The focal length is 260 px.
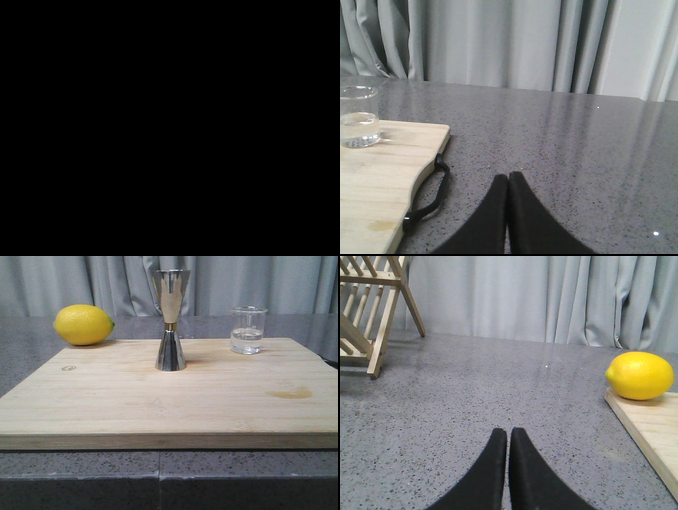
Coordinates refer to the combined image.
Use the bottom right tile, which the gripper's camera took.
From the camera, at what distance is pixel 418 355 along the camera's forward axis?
52.2cm

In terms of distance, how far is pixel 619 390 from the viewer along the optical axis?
34.6cm

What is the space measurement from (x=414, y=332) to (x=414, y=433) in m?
0.468

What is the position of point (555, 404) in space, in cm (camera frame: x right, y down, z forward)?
(6.6, 4.6, 37.0)

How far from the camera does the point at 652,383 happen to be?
1.076ft

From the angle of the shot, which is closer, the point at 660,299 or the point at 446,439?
the point at 446,439

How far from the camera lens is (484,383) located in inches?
16.48

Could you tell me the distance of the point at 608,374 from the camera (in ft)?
1.159

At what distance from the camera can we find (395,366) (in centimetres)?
45.6

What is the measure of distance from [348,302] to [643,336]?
0.688m

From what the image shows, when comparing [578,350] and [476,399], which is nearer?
[476,399]

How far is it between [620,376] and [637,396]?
1.38 inches

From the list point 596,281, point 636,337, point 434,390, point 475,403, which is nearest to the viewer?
point 475,403

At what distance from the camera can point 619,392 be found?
0.348 metres

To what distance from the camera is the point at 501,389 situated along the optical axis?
404 mm

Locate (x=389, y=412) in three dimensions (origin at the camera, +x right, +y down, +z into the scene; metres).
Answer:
(-0.146, 0.048, 0.320)

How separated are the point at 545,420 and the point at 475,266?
47.8cm
